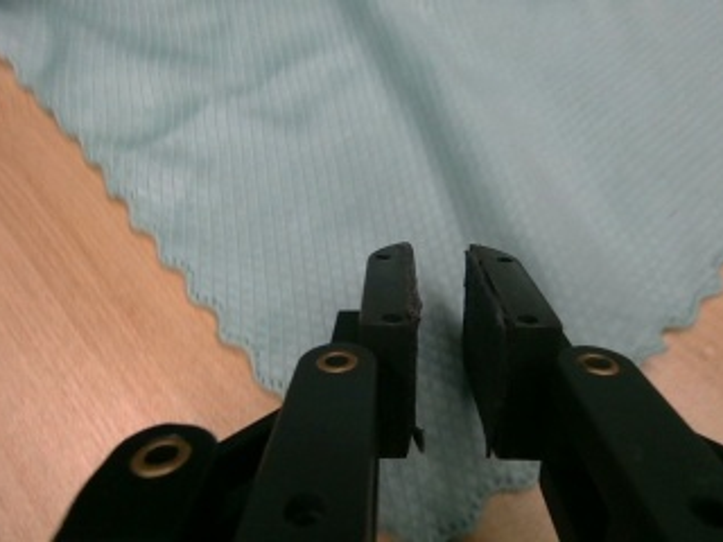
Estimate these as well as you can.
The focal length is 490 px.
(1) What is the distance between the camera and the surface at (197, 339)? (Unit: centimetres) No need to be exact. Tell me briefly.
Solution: Looks like 11 cm.
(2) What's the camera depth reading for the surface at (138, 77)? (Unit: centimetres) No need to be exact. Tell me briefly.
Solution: Maybe 15 cm.
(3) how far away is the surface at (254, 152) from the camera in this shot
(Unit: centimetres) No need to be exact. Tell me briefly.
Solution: I'd say 14 cm.
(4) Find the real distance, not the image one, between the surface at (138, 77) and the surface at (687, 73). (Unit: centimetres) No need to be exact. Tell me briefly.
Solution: 17 cm
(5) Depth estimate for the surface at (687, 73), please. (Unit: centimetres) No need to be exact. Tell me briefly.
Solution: Looks like 14 cm.
